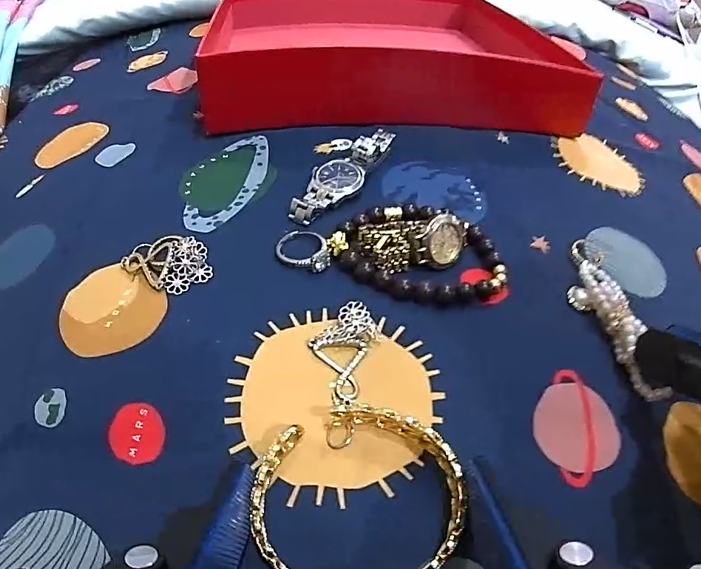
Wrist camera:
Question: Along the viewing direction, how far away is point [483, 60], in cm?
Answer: 22.7 cm

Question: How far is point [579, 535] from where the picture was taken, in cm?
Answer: 11.1 cm

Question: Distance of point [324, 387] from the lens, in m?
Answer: 0.143 m

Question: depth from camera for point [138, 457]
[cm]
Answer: 12.1 cm

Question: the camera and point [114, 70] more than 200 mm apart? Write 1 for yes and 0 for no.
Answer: 1

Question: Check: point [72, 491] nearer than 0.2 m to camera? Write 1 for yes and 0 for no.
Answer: 1

